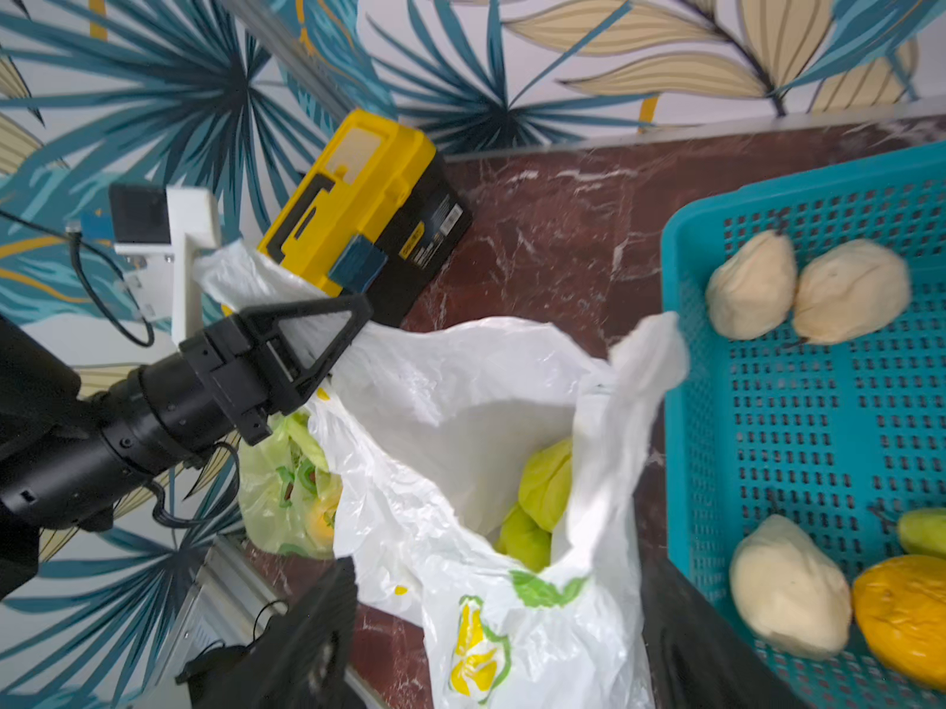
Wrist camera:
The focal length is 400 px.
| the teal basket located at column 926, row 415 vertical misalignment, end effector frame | 9 cm down |
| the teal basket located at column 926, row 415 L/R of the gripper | Right |
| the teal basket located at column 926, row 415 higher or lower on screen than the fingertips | Higher |
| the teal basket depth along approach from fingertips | 20 cm |
